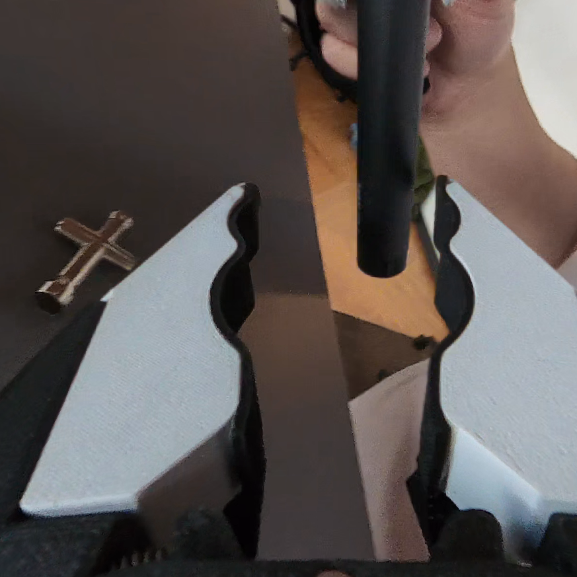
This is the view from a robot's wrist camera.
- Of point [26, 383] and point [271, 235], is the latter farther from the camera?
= yes
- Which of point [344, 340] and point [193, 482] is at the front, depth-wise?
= point [193, 482]
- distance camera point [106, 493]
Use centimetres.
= 7
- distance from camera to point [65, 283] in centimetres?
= 17
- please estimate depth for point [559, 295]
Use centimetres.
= 9
